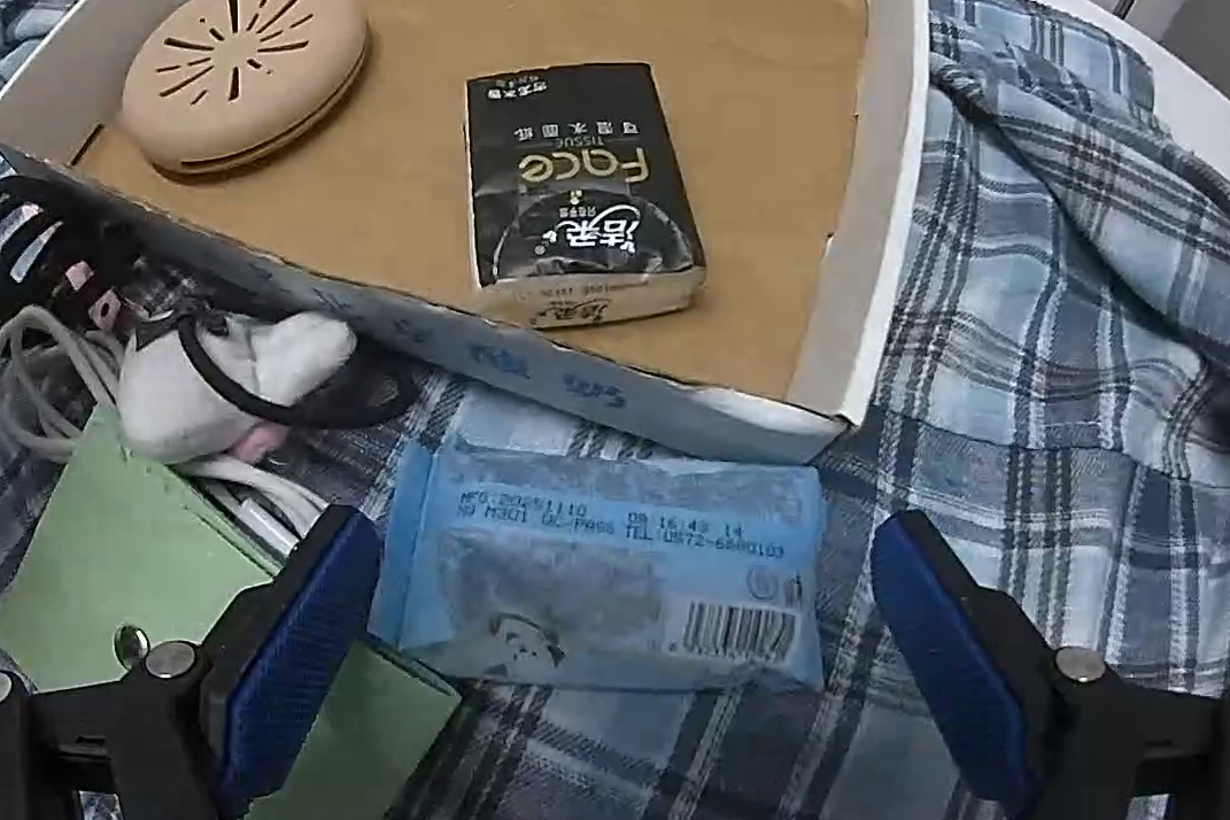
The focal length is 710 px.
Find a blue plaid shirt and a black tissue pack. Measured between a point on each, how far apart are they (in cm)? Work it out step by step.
Blue plaid shirt: at (1138, 362), depth ≈ 15.7 cm
Black tissue pack: at (580, 195), depth ≈ 15.0 cm
Offset across the image ≈ 15.7 cm
Depth offset = 15.7 - 15.0 = 0.7 cm
Total distance = √(offset across the image² + depth offset²) = √(15.7² + 0.7²) = 15.7 cm
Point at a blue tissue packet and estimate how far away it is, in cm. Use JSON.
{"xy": [612, 592], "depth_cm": 10.8}
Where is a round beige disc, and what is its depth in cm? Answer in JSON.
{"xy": [244, 78], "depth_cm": 17.4}
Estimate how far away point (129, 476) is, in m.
0.114
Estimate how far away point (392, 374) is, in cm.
15.4
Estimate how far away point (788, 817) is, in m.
0.112
